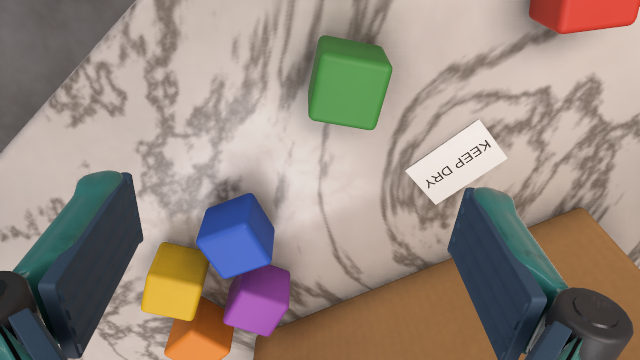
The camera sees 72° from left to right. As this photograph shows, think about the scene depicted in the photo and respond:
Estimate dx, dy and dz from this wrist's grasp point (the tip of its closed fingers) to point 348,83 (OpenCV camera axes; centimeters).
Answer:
(2.9, -8.7, 21.9)

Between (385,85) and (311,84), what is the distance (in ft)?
0.220

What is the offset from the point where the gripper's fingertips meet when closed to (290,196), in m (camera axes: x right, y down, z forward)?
(-0.026, 0.008, 0.349)

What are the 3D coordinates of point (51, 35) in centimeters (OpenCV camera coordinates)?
(-66.8, -35.9, 110.3)

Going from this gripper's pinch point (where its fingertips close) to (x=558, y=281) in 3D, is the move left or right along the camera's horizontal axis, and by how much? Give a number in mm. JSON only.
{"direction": "right", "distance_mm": 60}

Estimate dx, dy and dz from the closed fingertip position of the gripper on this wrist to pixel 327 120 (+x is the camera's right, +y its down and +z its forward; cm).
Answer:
(1.2, -6.0, 23.7)

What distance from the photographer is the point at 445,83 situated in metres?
0.420

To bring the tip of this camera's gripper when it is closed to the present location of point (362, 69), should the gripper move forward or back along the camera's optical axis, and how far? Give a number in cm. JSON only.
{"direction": "forward", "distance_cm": 21.4}

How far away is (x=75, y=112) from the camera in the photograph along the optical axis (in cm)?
42.6

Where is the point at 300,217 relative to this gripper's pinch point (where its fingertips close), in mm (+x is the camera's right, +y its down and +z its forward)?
(-16, 33, 365)

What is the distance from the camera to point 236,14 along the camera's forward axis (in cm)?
38.2

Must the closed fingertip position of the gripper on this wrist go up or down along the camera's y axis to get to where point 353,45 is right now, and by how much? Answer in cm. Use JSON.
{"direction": "up", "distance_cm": 12.4}

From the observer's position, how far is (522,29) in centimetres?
39.5

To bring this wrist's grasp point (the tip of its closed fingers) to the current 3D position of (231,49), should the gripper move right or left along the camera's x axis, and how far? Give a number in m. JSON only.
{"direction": "left", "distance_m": 0.073}

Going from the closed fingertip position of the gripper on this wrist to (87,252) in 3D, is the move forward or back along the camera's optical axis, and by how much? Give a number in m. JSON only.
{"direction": "back", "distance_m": 0.035}

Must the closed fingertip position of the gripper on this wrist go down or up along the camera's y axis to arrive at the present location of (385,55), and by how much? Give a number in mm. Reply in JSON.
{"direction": "up", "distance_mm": 114}

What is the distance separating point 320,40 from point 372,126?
0.086 metres

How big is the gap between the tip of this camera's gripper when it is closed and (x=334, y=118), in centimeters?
24.4

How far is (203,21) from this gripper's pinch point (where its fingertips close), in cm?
30.4

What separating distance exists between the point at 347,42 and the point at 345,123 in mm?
71
